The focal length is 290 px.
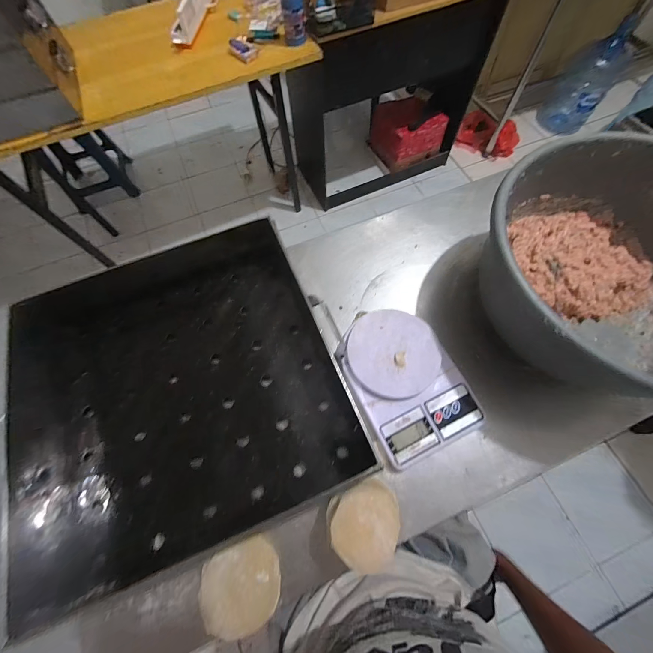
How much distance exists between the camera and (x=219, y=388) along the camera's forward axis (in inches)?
17.23

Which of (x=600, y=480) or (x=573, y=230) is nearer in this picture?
(x=573, y=230)

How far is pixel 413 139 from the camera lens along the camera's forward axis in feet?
4.947

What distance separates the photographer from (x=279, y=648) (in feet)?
1.526

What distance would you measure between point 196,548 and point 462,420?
0.384m

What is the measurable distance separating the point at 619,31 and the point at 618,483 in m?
2.033

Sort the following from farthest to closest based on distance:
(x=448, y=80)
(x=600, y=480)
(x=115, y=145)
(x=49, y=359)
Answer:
(x=115, y=145) → (x=448, y=80) → (x=600, y=480) → (x=49, y=359)

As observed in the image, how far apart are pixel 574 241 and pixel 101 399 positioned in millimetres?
776

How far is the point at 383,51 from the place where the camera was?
3.624 feet

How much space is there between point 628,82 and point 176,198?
285.9 cm

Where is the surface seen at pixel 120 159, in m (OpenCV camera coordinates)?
(-1.230, -0.995, 1.733)

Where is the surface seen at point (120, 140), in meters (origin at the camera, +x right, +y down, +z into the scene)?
(-1.245, -1.123, 1.756)

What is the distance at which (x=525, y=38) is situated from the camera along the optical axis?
154.2cm

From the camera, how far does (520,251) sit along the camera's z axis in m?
0.474

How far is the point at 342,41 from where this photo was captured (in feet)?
3.318

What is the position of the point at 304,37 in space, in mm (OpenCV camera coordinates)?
(-69, -916, 922)

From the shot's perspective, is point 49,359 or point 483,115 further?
point 483,115

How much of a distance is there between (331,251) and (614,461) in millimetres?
1396

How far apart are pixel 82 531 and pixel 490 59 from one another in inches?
103.07

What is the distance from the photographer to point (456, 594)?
0.446m

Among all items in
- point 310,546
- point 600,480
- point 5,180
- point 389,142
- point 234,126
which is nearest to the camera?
point 310,546

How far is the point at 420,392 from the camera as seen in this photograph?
1.365 ft

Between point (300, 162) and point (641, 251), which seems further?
point (300, 162)
